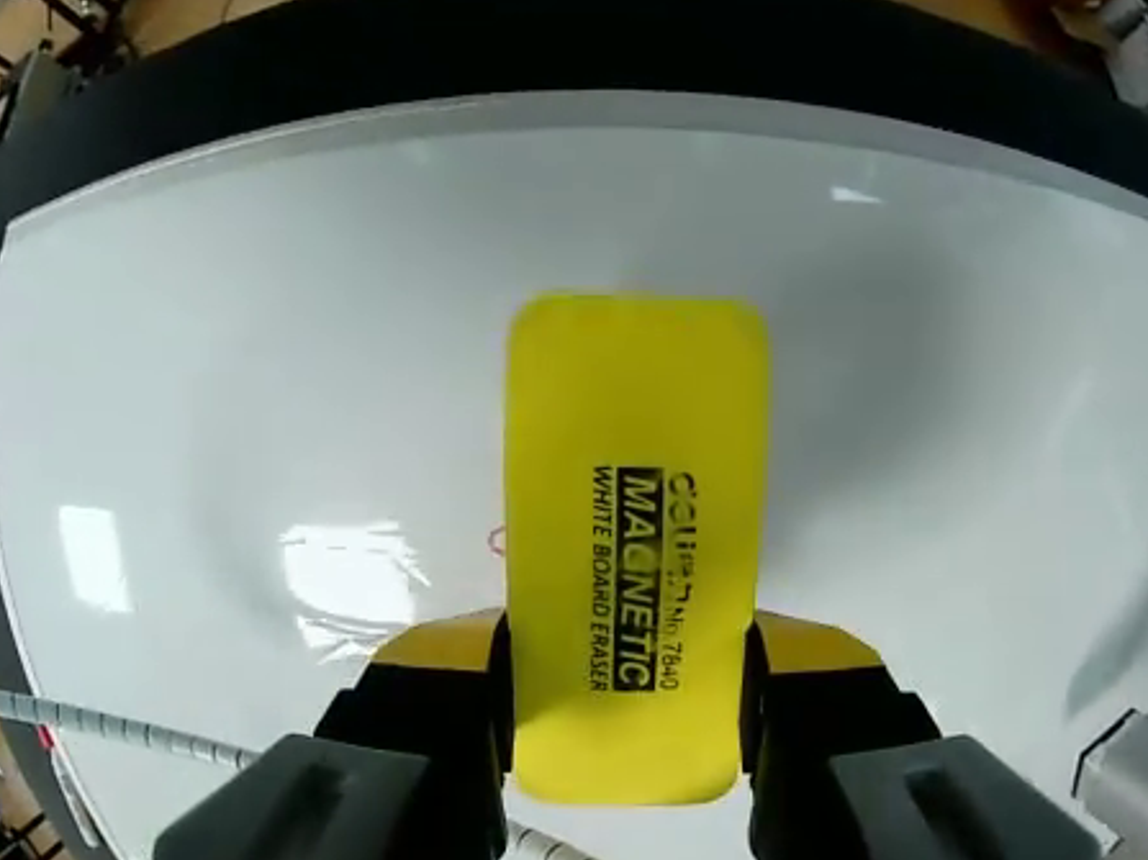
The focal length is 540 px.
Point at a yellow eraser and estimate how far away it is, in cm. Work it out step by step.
Location: (633, 391)
Edge pixels: (507, 549), (756, 549)
Size in the image = 756 - 507 = 249 px
Physical size ≈ 4.3 cm
Distance from the camera = focal length × physical size / size in the image = 540 × 4.3 / 249 = 9.3 cm
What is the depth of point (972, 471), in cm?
18.7
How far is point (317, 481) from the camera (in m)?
0.17
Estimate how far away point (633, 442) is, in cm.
9.0
